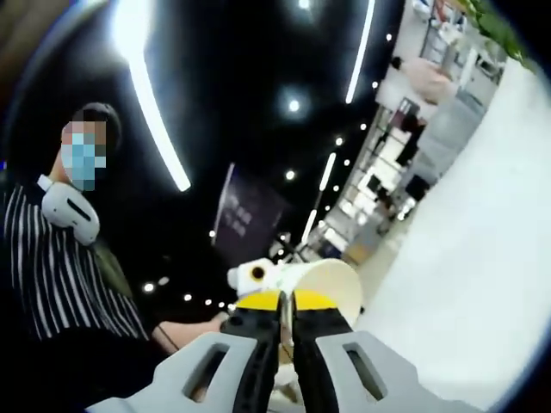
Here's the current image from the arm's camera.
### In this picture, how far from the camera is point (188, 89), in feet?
4.6 feet, roughly.

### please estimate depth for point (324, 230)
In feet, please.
Point (324, 230) sits about 19.0 feet away.

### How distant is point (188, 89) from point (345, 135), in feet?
My estimate is 12.6 feet.

